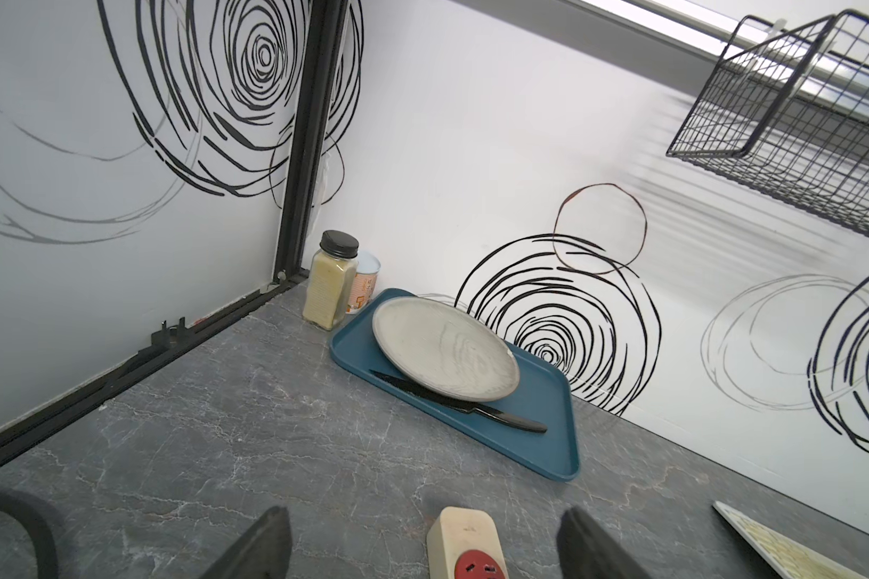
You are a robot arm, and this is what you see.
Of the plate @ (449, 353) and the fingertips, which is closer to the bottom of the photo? the fingertips
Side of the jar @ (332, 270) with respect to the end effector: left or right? left
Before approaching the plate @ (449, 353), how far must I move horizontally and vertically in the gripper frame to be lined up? right: 3.0 cm / down: 16.8 cm
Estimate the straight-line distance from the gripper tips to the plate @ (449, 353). 38.0 cm
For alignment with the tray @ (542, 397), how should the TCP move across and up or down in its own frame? right: 15.5 cm / down: 22.0 cm
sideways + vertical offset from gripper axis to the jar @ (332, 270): left: 10.7 cm / down: 5.1 cm
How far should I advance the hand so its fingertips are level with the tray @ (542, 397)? 32.0 cm
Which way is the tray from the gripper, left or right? right
